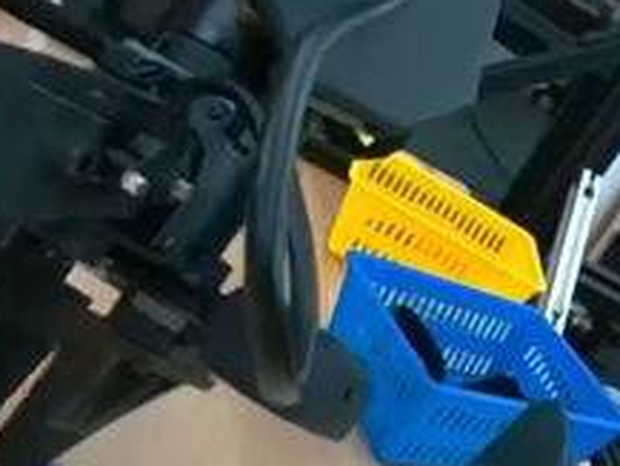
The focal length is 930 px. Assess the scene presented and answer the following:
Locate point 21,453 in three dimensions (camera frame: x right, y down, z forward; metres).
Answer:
(-0.082, 0.065, 0.291)

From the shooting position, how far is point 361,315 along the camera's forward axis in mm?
457

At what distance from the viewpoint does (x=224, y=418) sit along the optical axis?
38.8 cm

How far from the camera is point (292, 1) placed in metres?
0.244

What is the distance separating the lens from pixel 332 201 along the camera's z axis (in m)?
0.677

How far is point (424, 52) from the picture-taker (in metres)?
0.247

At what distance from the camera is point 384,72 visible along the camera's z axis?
24.6 cm

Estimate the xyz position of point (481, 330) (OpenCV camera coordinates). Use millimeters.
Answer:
(97, 55, 515)

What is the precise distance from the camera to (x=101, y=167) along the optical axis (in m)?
0.259

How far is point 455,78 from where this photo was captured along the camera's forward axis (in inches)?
9.89

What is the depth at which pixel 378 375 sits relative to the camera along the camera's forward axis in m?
0.432

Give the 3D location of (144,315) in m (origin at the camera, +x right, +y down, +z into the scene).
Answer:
(-0.044, 0.024, 0.275)
